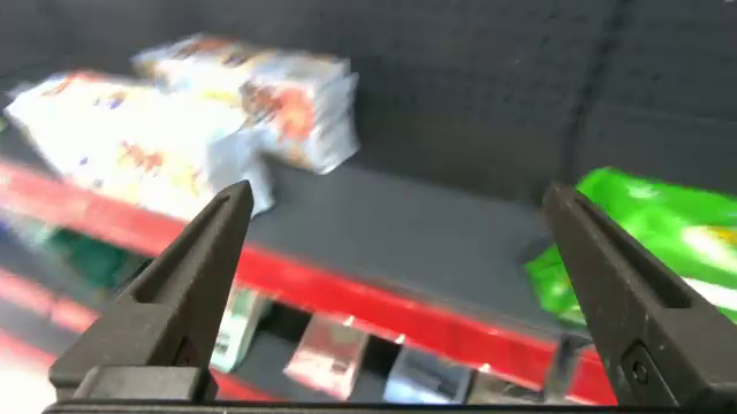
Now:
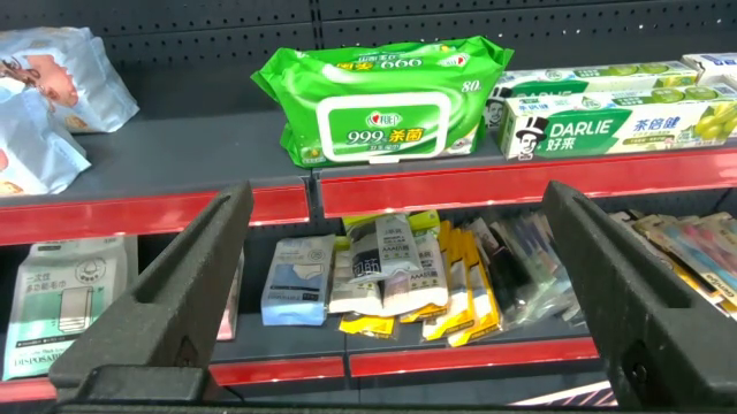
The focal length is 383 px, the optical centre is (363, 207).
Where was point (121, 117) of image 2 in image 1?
[336, 160]
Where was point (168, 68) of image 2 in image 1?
[386, 104]
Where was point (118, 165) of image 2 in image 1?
[326, 224]
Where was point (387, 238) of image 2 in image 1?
hidden
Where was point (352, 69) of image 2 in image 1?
out of view
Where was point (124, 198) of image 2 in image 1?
[329, 277]
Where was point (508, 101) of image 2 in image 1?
out of view
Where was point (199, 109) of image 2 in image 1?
[418, 172]
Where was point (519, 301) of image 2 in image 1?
out of view
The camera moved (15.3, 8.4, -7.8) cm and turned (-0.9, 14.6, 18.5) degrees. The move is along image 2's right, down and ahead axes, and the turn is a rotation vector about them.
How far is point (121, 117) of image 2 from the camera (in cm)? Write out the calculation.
Match in image 1: (336, 160)
Lens distortion: small
Without the rotation = (336, 160) rotated by (0.9, -14.6, -18.5) degrees = (220, 179)
Disparity in x = 220 − 121 = 99 px
Pixels from centre = 220 − 363 = -143 px
Depth = (focal length × move right − pixels from centre × move ahead) ÷ disparity = (383 × 15.3 − (-143) × (-7.8)) ÷ 99 = (5859.9 − 1115.4) ÷ 99 = 4744.5 ÷ 99 = 47.9 cm
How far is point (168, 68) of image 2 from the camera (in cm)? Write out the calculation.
Match in image 1: (386, 104)
Lens distortion: small
Without the rotation = (386, 104) rotated by (0.9, -14.6, -18.5) degrees = (253, 109)
Disparity in x = 253 − 168 = 85 px
Pixels from centre = 253 − 363 = -110 px
Depth = (focal length × move right − pixels from centre × move ahead) ÷ disparity = (383 × 15.3 − (-110) × (-7.8)) ÷ 85 = (5859.9 − 858) ÷ 85 = 5001.9 ÷ 85 = 58.8 cm
